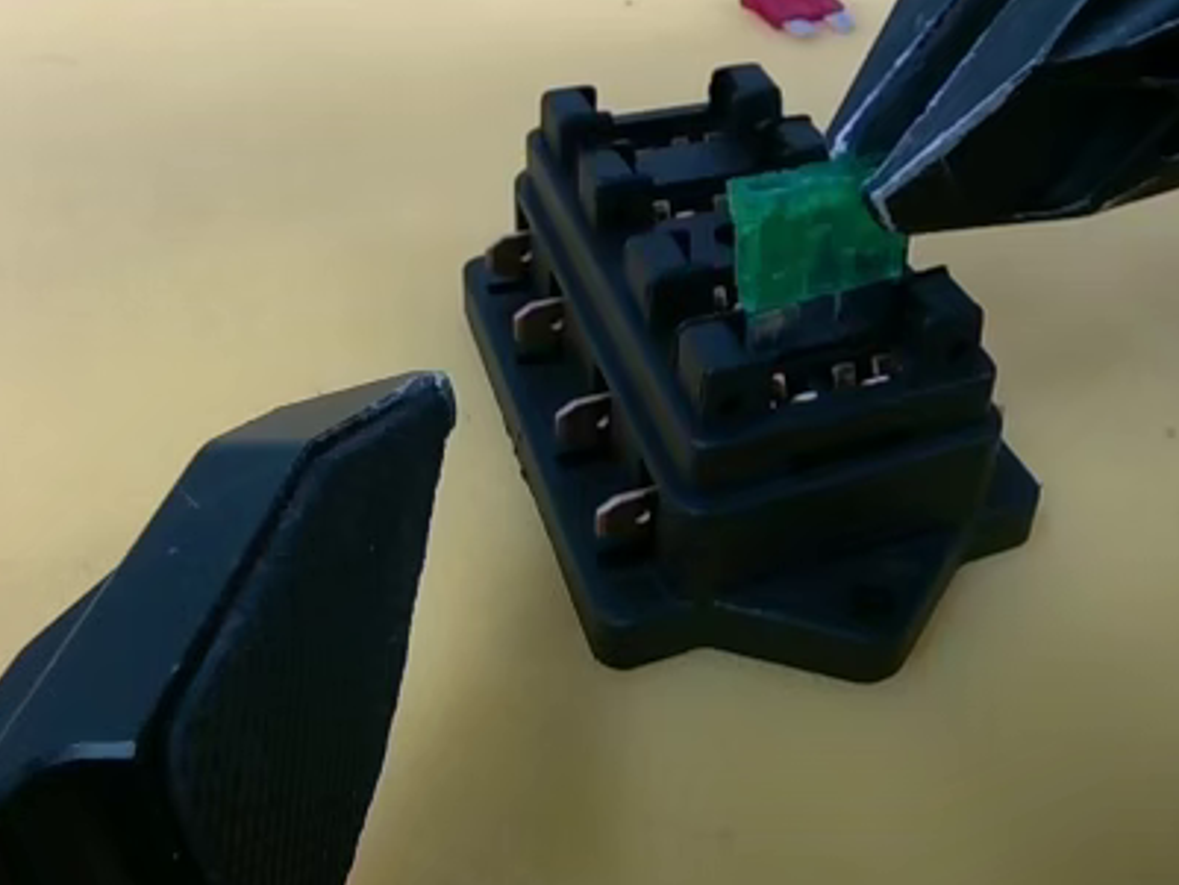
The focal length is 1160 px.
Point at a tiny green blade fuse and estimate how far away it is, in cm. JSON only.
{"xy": [812, 239], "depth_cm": 10.8}
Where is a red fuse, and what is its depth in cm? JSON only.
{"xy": [792, 4], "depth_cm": 23.8}
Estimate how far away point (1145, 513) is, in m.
0.14
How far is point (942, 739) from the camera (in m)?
0.11
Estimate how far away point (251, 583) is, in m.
0.07
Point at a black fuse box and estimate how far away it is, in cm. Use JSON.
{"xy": [780, 498], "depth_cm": 11.2}
